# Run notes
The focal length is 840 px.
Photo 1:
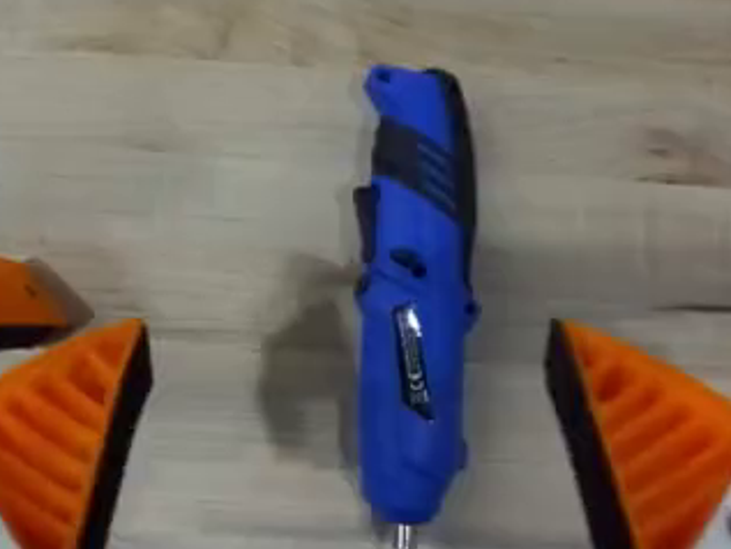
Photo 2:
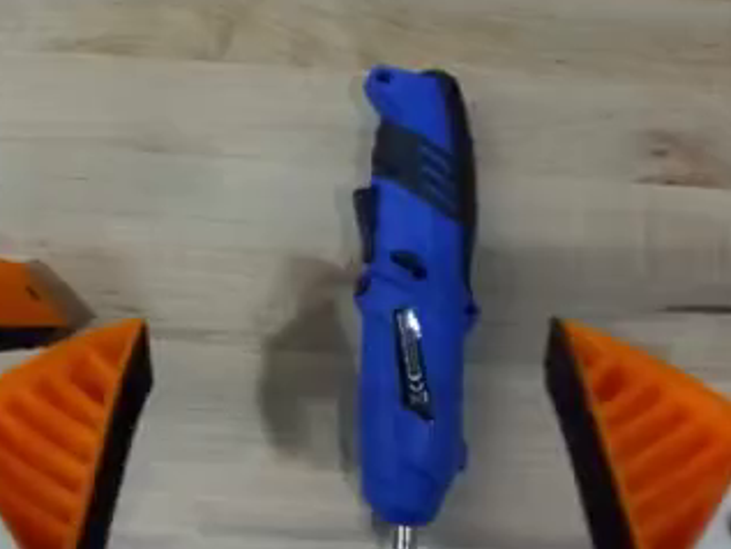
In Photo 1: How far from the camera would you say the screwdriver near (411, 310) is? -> Looks like 36.7 cm.
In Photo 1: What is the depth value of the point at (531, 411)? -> I'd estimate 40.8 cm.
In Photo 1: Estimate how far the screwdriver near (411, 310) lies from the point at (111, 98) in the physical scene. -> It comes to 18.2 cm.
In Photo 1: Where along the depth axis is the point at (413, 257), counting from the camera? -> Estimated at 37.0 cm.
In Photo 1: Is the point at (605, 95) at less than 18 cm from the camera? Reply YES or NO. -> NO.
